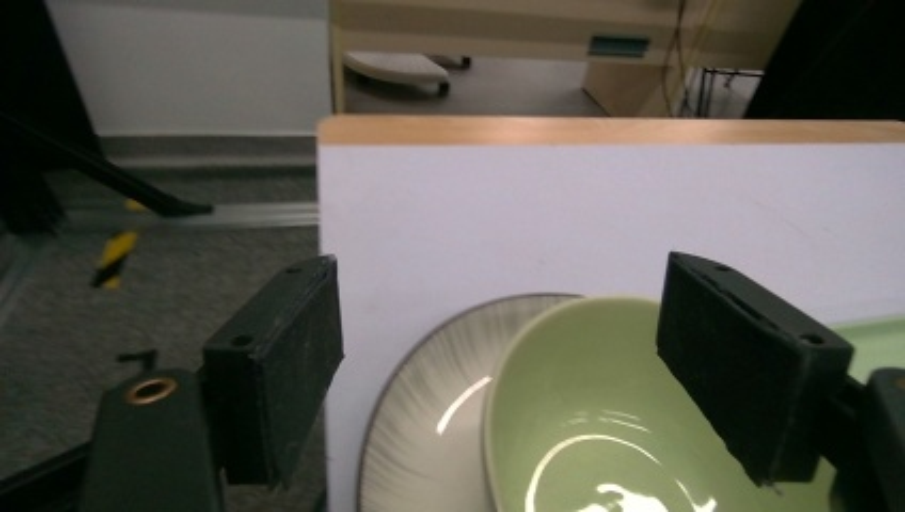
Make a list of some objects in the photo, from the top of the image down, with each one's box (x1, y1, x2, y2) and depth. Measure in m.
white chair base: [344, 51, 450, 96], 1.697 m
green bowl: [482, 299, 832, 512], 0.203 m

